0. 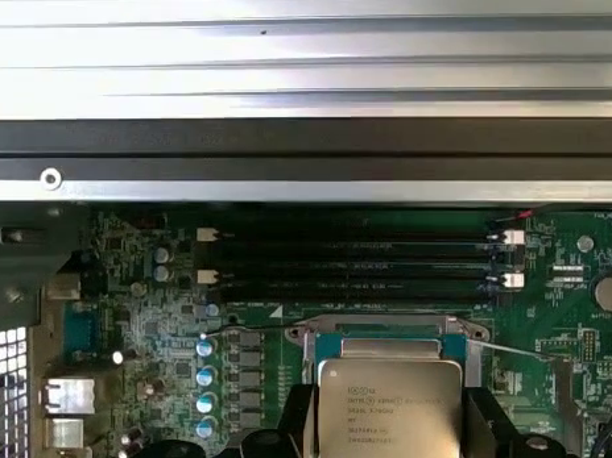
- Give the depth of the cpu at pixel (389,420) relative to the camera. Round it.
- 14 cm
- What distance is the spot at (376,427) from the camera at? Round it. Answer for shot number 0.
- 14 cm
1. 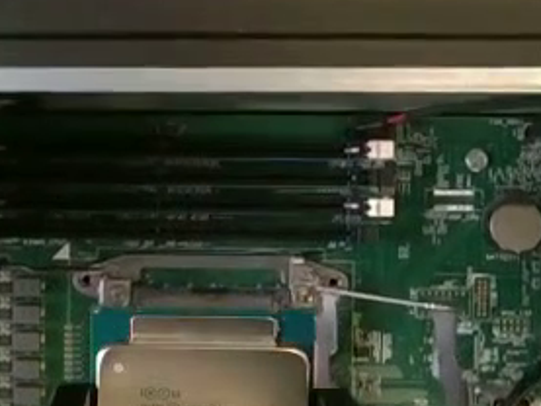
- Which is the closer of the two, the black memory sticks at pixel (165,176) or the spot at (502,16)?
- the spot at (502,16)
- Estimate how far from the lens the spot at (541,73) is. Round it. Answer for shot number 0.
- 28 cm
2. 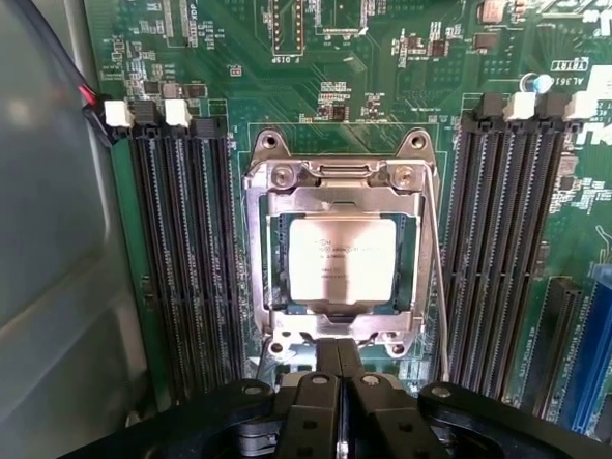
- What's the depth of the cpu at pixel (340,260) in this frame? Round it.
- 16 cm
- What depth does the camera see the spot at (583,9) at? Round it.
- 14 cm
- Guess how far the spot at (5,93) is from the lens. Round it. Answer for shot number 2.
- 11 cm
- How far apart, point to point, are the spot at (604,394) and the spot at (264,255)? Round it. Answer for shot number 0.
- 19 cm
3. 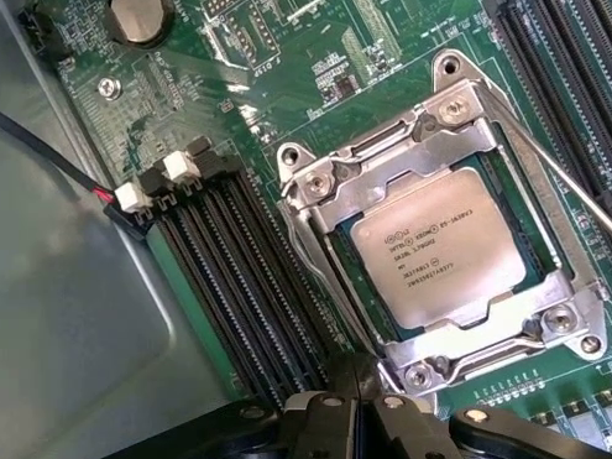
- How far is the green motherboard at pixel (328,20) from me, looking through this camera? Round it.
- 15 cm
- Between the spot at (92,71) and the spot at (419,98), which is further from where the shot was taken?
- the spot at (92,71)
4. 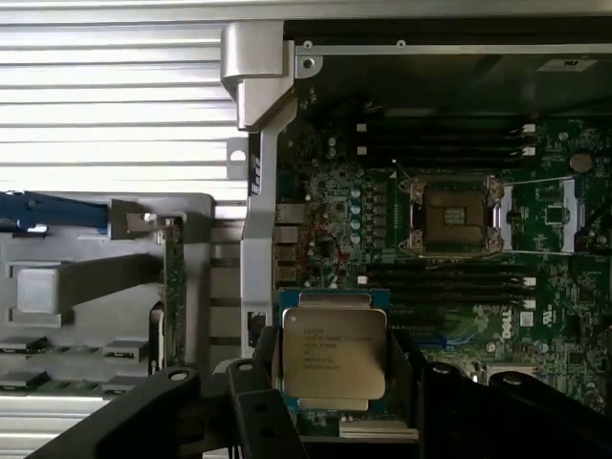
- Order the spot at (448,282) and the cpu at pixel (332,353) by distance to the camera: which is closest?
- the cpu at pixel (332,353)
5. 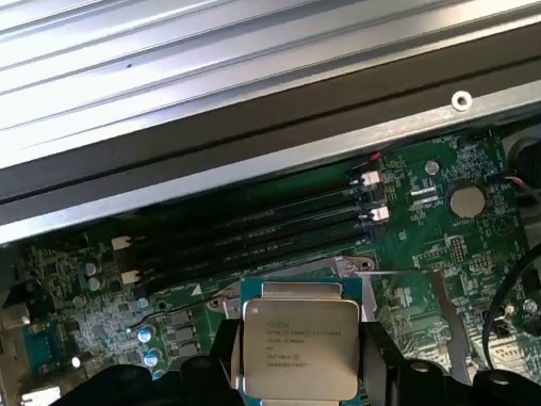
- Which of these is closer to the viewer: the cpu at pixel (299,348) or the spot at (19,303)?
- the cpu at pixel (299,348)
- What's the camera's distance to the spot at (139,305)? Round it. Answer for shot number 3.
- 16 cm
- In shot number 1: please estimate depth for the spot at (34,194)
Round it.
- 28 cm
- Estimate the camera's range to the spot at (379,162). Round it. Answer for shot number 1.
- 28 cm
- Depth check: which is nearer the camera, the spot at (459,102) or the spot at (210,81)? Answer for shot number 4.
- the spot at (459,102)
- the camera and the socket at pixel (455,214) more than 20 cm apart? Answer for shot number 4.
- yes
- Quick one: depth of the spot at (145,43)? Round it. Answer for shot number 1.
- 14 cm
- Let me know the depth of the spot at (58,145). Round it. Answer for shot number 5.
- 28 cm
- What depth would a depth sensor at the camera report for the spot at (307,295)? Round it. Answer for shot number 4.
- 15 cm
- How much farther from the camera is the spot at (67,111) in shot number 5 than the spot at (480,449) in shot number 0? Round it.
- 16 cm
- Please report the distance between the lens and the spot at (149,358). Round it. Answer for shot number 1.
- 14 cm
